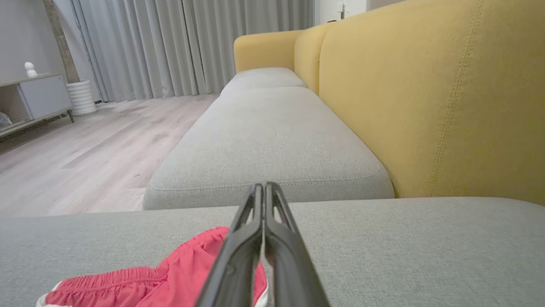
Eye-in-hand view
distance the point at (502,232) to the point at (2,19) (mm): 3601
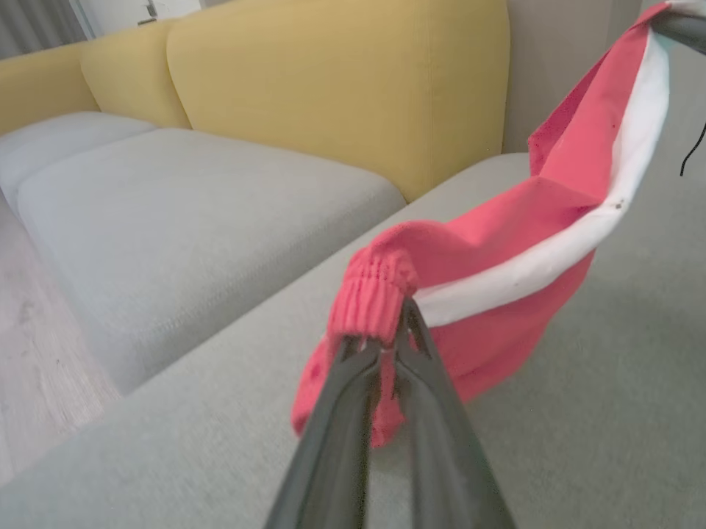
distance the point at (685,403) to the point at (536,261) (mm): 213
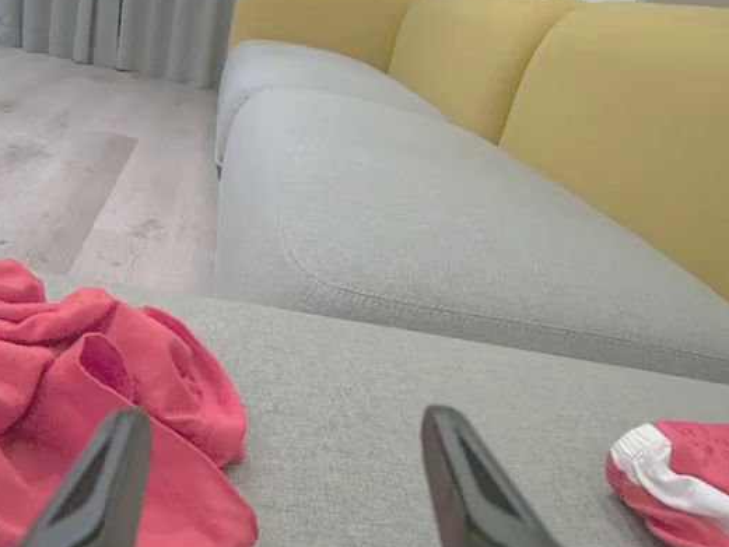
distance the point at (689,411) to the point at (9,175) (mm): 1639
